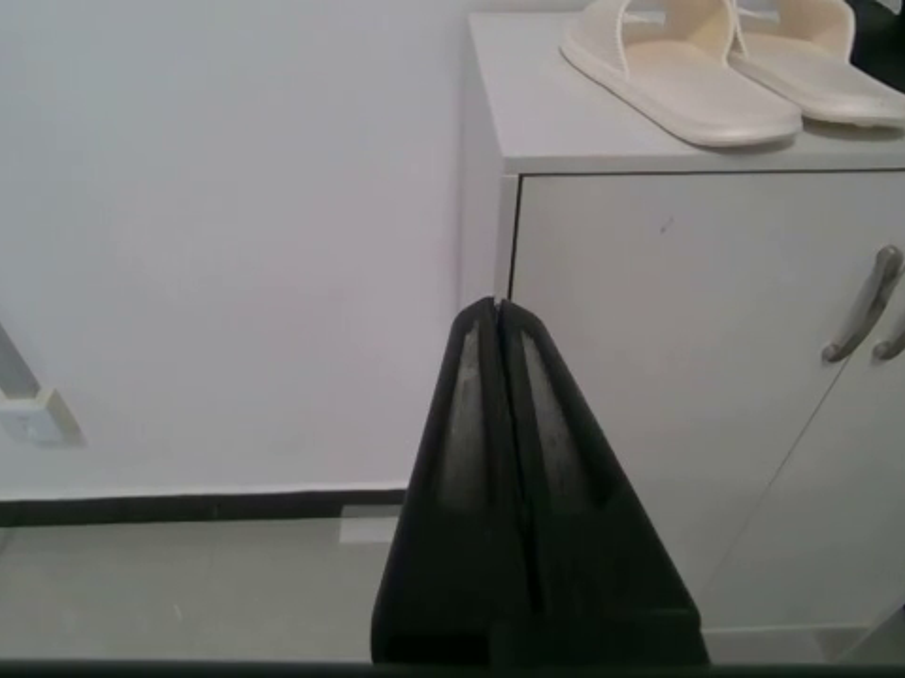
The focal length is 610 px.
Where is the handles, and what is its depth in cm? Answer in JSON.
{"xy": [864, 300], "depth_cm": 42.6}
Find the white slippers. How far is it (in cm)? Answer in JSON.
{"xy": [732, 66], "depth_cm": 41.8}
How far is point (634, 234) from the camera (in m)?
0.382
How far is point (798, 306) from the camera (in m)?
0.434
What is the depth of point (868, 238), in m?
0.400
